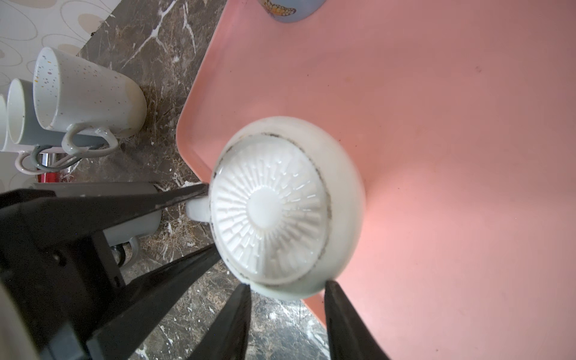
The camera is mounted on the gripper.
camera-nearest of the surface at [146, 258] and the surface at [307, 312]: The surface at [307, 312].
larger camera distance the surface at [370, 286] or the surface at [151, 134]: The surface at [151, 134].
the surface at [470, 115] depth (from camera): 13.1 cm.
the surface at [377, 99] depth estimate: 15.7 cm.
